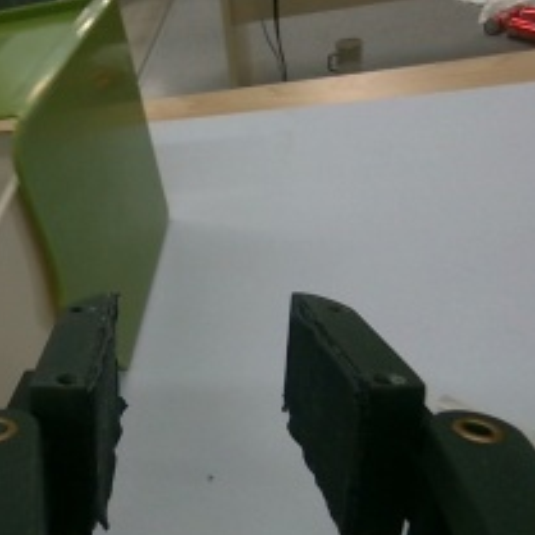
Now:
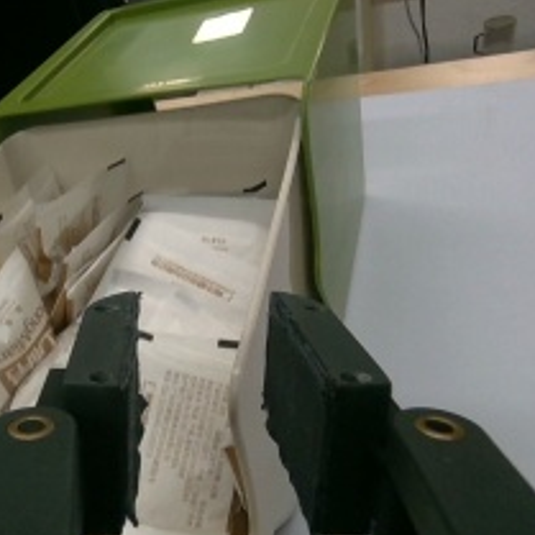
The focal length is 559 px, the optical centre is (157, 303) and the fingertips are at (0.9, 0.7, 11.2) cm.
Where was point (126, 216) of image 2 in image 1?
out of view
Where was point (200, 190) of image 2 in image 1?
out of view
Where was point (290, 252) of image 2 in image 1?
[32, 287]
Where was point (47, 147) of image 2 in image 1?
out of view
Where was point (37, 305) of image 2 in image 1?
out of view
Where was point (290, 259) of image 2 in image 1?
[34, 295]
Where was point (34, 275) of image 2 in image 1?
out of view
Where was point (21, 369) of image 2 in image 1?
out of view
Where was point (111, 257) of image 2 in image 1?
out of view
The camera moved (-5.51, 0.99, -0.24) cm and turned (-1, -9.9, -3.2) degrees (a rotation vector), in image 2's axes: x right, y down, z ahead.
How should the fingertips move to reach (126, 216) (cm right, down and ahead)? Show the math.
In image 1: out of view, so can't triangulate
Estimated depth ≈ 24.2 cm
Right of the camera = (x − centre x) × depth / focal length = (126 − 157) × 24.2 / 559 = -1.3 cm
Down from the camera = (y − centre y) × depth / focal length = (216 − 303) × 24.2 / 559 = -3.8 cm
From the fingertips = (right, down, depth) − fingertips = (-1.3, -3.8, 24.2) − (0.9, 0.7, 11.2) = (-2.2, -4.5, 13.0) cm
Between the fingers? no
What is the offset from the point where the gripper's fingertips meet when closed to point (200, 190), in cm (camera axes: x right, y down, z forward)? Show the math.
In image 1: out of view, so can't triangulate
Estimated depth ≈ 23.1 cm
Right of the camera = (x − centre x) × depth / focal length = (200 − 157) × 23.1 / 559 = 1.8 cm
Down from the camera = (y − centre y) × depth / focal length = (190 − 303) × 23.1 / 559 = -4.7 cm
From the fingertips = (right, down, depth) − fingertips = (1.8, -4.7, 23.1) − (0.9, 0.7, 11.2) = (0.9, -5.4, 11.9) cm
Between the fingers? no
